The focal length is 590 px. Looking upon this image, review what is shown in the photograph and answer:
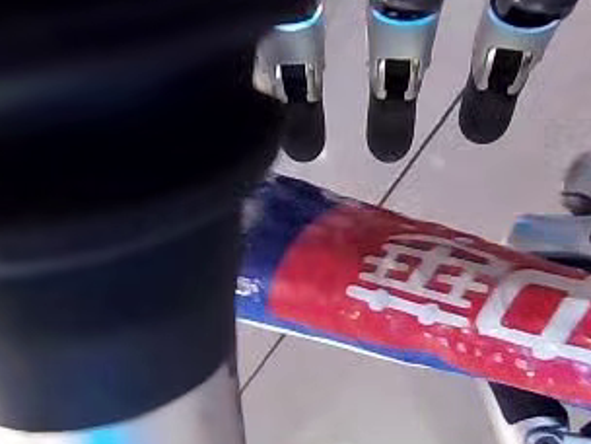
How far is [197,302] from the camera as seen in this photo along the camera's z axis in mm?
65

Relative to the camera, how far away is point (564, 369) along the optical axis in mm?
108

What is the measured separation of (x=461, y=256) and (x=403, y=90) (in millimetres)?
66

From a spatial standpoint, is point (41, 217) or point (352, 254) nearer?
point (41, 217)

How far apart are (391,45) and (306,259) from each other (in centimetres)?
6.5

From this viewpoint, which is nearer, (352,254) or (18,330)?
(18,330)

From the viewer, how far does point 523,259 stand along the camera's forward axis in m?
0.120

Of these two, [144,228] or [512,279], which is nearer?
[144,228]

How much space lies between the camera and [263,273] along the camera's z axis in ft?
0.420

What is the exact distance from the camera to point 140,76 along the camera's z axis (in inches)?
2.20

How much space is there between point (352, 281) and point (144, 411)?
2.62 inches

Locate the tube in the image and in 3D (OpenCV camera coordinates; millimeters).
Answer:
(514, 318), at (44, 19, 112)

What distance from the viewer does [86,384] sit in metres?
0.062

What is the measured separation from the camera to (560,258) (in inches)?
6.01

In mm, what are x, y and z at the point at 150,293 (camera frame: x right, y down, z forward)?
(-15, 7, 61)

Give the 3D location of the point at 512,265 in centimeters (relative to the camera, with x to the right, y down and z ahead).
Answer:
(4.5, 0.9, 11.9)

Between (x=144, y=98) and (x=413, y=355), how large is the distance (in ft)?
0.281

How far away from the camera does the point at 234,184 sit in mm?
64
